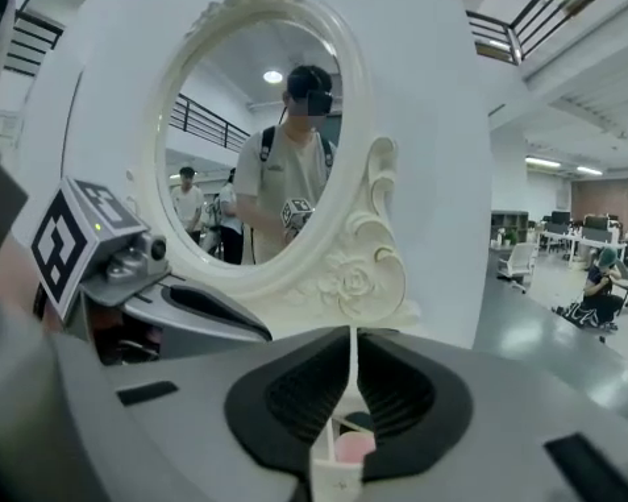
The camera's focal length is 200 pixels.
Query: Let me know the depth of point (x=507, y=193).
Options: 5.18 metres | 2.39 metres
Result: 2.39 metres
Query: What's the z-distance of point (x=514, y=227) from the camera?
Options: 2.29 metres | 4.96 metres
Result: 2.29 metres
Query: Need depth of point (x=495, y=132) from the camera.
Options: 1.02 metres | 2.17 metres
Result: 2.17 metres
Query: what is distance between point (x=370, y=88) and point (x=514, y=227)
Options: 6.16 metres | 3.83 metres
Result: 3.83 metres
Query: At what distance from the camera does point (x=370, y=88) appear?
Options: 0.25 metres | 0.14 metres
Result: 0.25 metres
